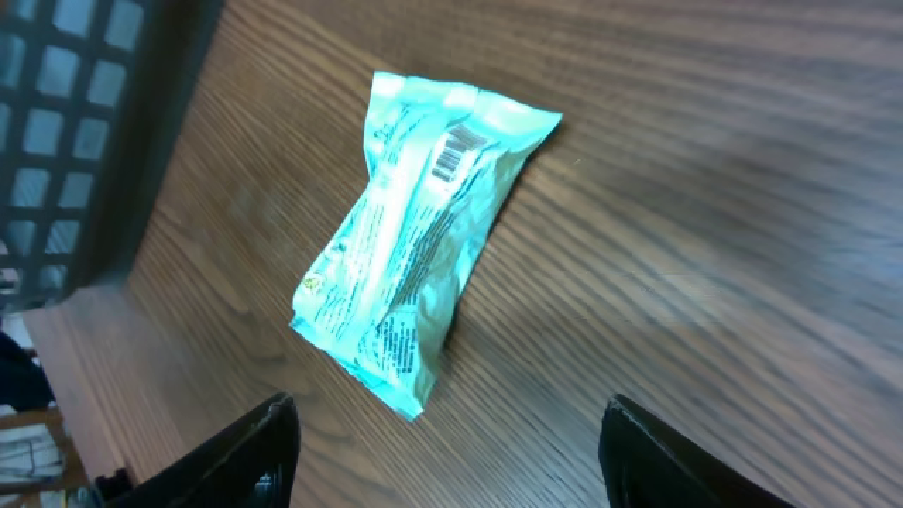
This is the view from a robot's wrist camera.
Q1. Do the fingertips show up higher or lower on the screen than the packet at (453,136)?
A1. Lower.

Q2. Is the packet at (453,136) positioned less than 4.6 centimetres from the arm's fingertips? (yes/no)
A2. No.

